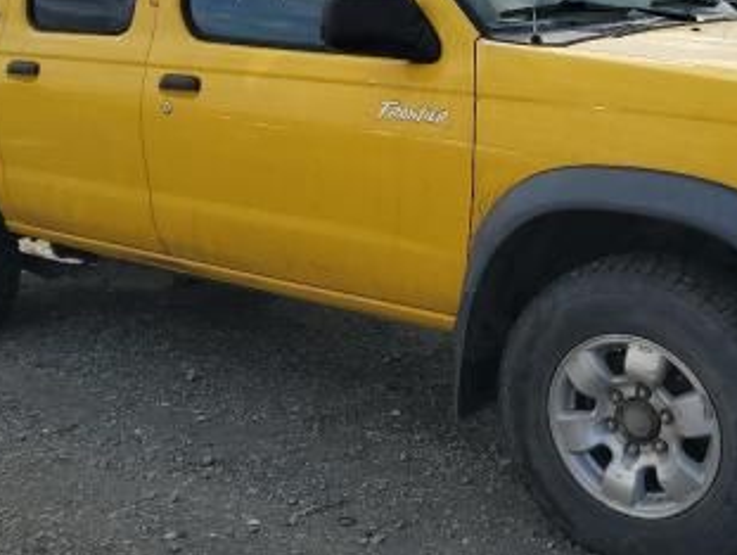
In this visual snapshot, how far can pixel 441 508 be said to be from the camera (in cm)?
374

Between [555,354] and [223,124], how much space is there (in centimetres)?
138

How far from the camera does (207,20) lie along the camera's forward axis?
4.09 m

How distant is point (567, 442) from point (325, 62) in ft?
4.44

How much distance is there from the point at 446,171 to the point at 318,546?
1133mm

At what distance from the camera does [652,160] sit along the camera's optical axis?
3.02 metres

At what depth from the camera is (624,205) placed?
3.04 meters

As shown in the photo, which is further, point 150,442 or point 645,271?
point 150,442

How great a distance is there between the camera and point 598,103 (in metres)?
3.12

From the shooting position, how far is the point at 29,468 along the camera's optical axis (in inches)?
162

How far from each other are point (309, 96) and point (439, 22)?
51cm

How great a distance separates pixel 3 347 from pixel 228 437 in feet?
4.86

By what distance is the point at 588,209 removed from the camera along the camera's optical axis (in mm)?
3138

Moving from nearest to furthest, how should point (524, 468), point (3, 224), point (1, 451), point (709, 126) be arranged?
1. point (709, 126)
2. point (524, 468)
3. point (1, 451)
4. point (3, 224)

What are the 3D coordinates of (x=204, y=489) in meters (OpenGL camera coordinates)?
(-0.51, -0.67, -3.91)

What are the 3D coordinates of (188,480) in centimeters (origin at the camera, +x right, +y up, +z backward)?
(-58, -65, -398)

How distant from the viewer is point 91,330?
552cm

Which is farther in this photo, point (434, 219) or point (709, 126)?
point (434, 219)

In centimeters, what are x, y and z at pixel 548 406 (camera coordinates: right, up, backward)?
(50, -36, -335)

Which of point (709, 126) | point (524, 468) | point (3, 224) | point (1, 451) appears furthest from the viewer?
point (3, 224)

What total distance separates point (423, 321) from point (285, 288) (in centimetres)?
57

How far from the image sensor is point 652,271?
311 cm

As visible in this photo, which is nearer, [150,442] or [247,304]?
[150,442]
